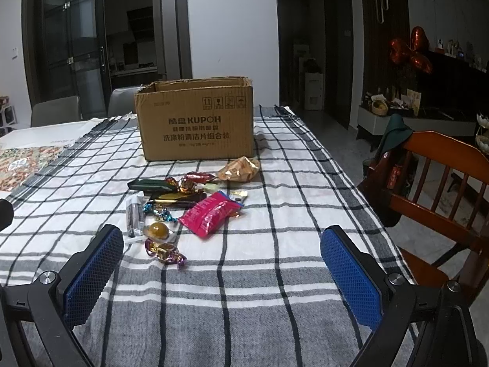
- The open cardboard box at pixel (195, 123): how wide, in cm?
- Close to 22.9 cm.
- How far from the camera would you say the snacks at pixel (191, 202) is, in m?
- Estimated at 0.349 m.
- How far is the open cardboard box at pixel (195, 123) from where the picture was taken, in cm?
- 46.6 cm.
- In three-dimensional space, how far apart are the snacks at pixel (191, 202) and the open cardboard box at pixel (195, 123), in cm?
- I get 17.5 cm.
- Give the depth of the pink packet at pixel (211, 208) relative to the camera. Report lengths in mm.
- 311 mm or so.
